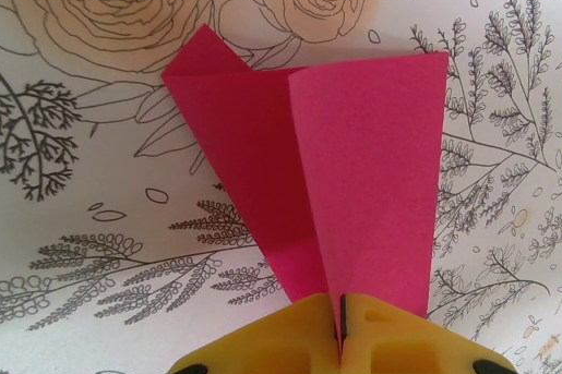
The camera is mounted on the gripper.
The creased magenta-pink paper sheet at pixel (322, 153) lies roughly 4.0 centimeters from the fingertips.
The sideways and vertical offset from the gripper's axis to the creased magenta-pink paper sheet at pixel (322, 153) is 0.4 centimeters to the left and 2.5 centimeters up.
